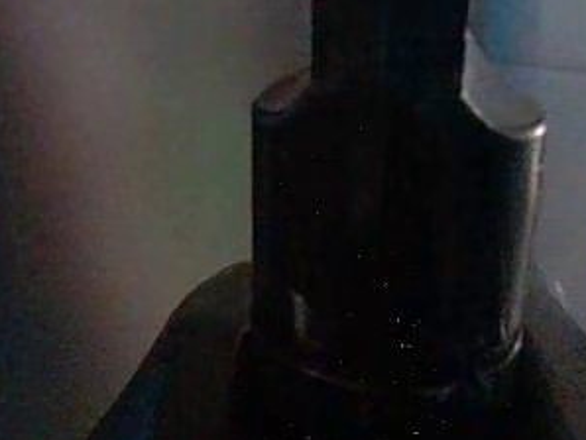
Camera-to-pixel (244, 384) range? Report lengths in m. Answer in a sentence.
=> Its depth is about 0.069 m.
Tell me how far into the scene pixel (354, 213) sits, measured from the camera. Report lengths in m. Tell me briefly.
=> Somewhere near 0.061 m.
Estimate the distance between the camera and pixel (148, 417). Report lengths in m. Answer in a sentence.
=> It's about 0.065 m away.
Compute the depth of pixel (327, 228) in camera coordinates. Report lengths in m. Answer in a sentence.
=> Its depth is about 0.062 m.
Please report the distance between the lens and pixel (380, 240). Report lengths in m. Answer in a sentence.
=> It's 0.060 m away.
distance from pixel (148, 417) to pixel (380, 240)? Report lengths in m. Tell me briefly.
=> Roughly 0.024 m.
Pixel (374, 213): more than 0.024 m from the lens or not? (yes/no)
=> Yes.
Guess how far pixel (553, 425) is from the lens. Report lengths in m. Answer in a sentence.
=> That's 0.062 m.
